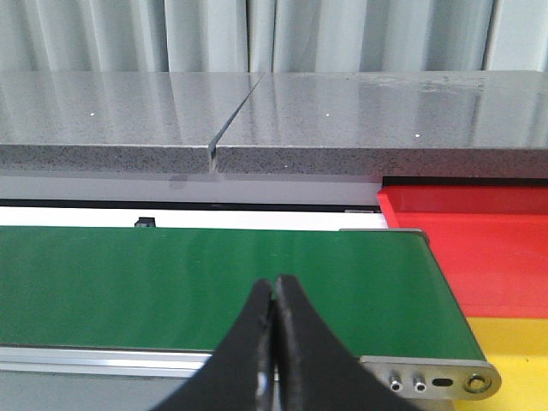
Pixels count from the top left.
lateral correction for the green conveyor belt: Left 80 millimeters
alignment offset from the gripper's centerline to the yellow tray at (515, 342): Right 191 millimeters / down 159 millimeters
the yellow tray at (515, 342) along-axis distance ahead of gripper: 182 millimeters
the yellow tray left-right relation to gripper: Right
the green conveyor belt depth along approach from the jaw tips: 173 millimeters
